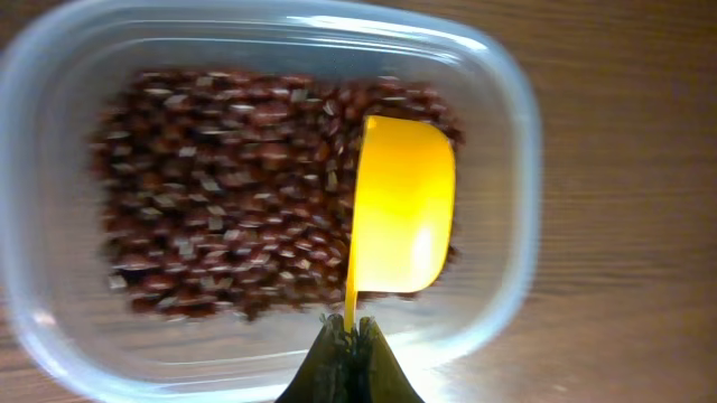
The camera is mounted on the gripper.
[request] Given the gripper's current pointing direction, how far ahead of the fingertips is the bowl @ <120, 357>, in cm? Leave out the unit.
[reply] 4.8
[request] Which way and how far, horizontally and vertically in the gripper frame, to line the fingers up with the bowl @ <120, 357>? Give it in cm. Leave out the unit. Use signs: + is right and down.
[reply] (-10.8, 6.3)
